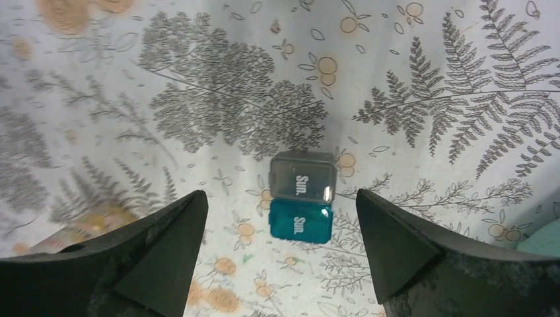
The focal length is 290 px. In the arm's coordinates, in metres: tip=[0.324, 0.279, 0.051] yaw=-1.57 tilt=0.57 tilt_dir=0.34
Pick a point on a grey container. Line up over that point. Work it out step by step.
Grey container: pixel (302, 175)
Going straight down, the gripper lands at: (290, 178)
Error right in the picture ≈ 0.007 m
Error up in the picture ≈ 0.003 m
Picture right, in the arm's axes = (cos(yaw), sin(yaw)) = (cos(-1.57), sin(-1.57)) = (0.001, -1.000)
Picture up, in the arm's axes = (-sin(yaw), cos(yaw)) = (1.000, 0.001)
Move = error right · picture right + error up · picture up = 0.007 · (0.001, -1.000) + 0.003 · (1.000, 0.001) = (0.003, -0.007) m
New position = tip + move = (0.324, 0.279) + (0.003, -0.007) = (0.327, 0.272) m
Distance to move = √(0.003² + (-0.007)²) = 0.008 m
Lined up already (within 0.02 m)? 0.008 < 0.02, so yes
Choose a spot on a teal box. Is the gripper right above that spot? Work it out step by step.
Teal box: pixel (300, 219)
Going straight down, the gripper lands at: (290, 178)
Error right in the picture ≈ 0.007 m
Error up in the picture ≈ -0.025 m
Picture right, in the arm's axes = (cos(yaw), sin(yaw)) = (cos(-1.57), sin(-1.57)) = (0.001, -1.000)
Picture up, in the arm's axes = (-sin(yaw), cos(yaw)) = (1.000, 0.001)
Move = error right · picture right + error up · picture up = 0.007 · (0.001, -1.000) + (-0.025) · (1.000, 0.001) = (-0.025, -0.007) m
New position = tip + move = (0.324, 0.279) + (-0.025, -0.007) = (0.299, 0.272) m
Distance to move = √((-0.025)² + (-0.007)²) = 0.026 m
Lined up (within 0.02 m)? 0.026 ≥ 0.02, so no
